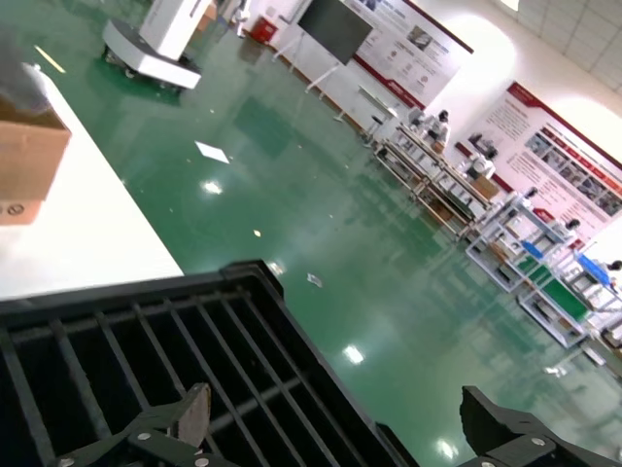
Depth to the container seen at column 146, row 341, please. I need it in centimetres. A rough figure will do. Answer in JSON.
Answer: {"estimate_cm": 39}
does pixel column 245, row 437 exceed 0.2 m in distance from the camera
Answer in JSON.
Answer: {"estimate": true}
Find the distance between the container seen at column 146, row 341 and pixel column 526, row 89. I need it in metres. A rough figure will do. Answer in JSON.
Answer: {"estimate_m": 7.57}
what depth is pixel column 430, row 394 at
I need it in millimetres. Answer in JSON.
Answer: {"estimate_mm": 2350}
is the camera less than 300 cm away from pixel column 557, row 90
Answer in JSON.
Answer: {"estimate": false}
